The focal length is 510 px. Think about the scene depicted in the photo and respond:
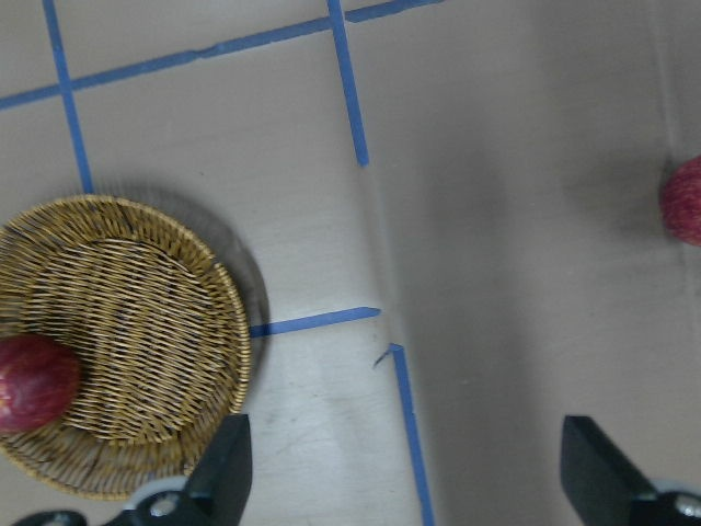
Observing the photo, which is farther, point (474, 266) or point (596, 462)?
point (474, 266)

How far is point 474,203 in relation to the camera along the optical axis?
41.2 centimetres

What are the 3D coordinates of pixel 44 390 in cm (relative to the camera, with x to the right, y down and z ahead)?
(-23.9, 9.7, 38.7)

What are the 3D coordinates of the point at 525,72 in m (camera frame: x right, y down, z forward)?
(0.129, -0.149, 0.399)

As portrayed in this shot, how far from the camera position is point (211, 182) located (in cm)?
42.8

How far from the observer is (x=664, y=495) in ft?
0.329

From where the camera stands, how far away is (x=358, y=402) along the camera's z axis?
0.435 meters

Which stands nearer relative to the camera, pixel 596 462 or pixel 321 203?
pixel 596 462

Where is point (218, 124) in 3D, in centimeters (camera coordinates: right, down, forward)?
(-11.7, -11.5, 42.3)

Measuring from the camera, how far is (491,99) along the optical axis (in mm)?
403

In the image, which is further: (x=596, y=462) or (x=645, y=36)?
(x=645, y=36)

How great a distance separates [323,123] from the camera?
41.6 cm

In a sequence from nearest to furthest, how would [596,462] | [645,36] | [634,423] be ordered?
[596,462] < [645,36] < [634,423]

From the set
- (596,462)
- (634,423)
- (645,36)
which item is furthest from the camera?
(634,423)

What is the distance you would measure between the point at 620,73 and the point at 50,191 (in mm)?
477

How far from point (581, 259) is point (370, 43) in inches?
9.46

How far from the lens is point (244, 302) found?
0.435m

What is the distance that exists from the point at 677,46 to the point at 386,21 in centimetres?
22.4

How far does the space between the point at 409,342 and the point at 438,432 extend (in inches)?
3.18

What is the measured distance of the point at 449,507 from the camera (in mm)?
437

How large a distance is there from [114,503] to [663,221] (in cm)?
42.4

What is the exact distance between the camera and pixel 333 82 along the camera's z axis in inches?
16.22

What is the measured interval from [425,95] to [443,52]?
36mm
